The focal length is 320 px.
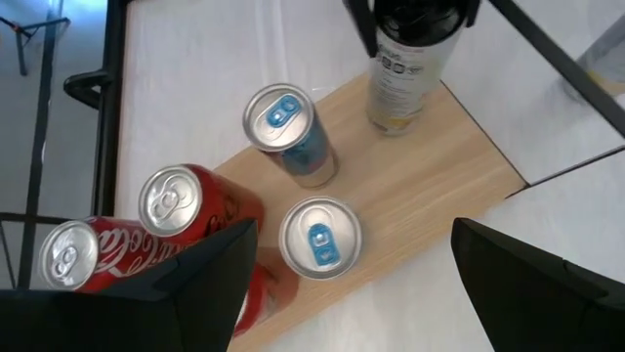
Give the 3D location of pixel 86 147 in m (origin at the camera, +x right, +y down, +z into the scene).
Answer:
(-1.126, -0.157, 1.539)

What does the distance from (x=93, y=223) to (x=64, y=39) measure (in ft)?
6.780

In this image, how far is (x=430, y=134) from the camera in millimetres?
329

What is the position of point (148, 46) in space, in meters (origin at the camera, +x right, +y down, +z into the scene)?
(-0.261, -0.208, 0.491)

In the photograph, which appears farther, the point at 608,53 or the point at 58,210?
the point at 58,210

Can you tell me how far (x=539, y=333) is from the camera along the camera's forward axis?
0.220ft

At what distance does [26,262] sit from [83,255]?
1.725 m

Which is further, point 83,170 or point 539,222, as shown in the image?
point 83,170

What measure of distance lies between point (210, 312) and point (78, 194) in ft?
5.874

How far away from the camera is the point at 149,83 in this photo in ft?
1.558

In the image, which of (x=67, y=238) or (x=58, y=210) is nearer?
(x=67, y=238)

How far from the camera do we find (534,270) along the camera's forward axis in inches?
2.65

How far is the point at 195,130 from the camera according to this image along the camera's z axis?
1.447 feet

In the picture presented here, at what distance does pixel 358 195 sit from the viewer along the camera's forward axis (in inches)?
12.97

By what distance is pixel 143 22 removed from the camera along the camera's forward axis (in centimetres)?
50.3

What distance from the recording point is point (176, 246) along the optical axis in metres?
0.314

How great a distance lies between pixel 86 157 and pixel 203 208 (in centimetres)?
165.6
